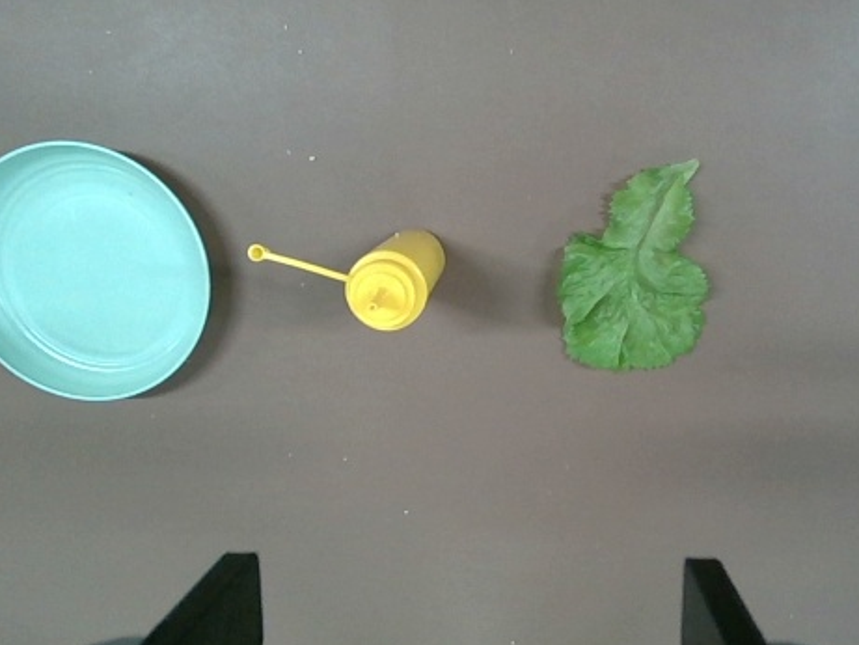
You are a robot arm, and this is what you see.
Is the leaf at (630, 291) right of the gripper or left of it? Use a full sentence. To center on the leaf at (630, 291), the arm must translate right.
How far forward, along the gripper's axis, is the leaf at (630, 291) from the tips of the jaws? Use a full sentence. The gripper's remaining advance to be level with the leaf at (630, 291) is 38.9 centimeters.
